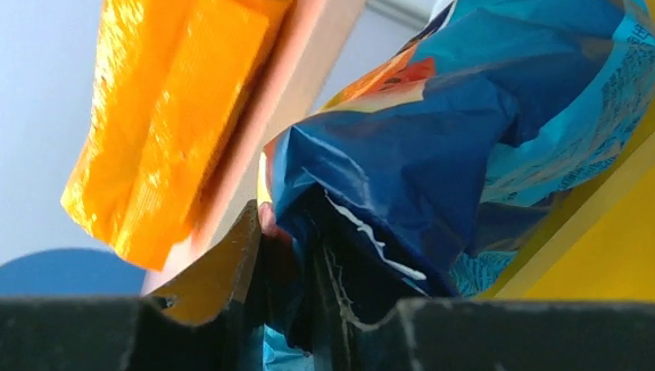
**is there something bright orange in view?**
Yes, there's a bright orange item in view.

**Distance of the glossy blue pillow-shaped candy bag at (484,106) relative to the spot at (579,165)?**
2.3 inches

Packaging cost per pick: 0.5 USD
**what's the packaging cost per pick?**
0.5 USD

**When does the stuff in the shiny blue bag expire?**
I can't tell the expiry date from this photo.

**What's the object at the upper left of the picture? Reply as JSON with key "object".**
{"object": "orange plastic-wrapped packet"}

